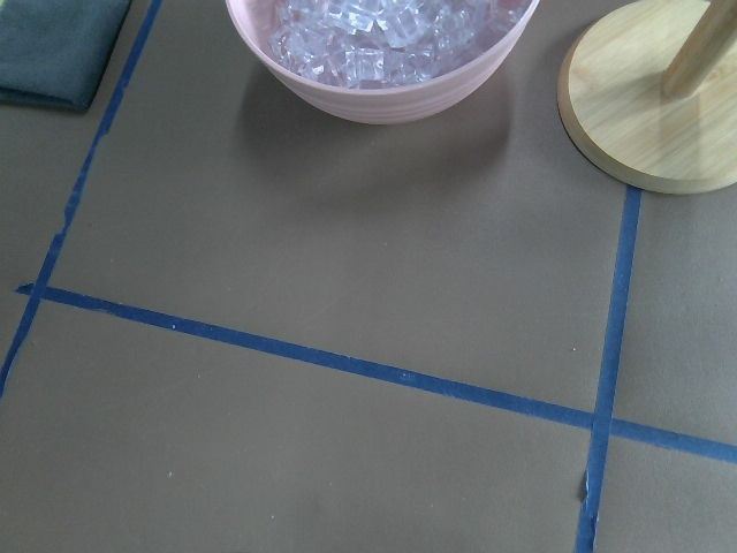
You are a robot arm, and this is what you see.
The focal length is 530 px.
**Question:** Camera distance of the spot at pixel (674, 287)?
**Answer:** 33.9 cm

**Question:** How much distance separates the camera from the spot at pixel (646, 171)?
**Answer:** 34.8 cm

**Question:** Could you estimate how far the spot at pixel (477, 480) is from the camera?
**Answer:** 32.3 cm

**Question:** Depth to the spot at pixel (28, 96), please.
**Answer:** 43.2 cm

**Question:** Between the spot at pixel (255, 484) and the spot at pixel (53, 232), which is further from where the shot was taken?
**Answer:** the spot at pixel (53, 232)

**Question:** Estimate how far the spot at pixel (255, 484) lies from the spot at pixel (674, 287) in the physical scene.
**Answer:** 29.5 cm

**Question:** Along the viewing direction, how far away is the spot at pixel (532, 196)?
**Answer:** 36.6 cm

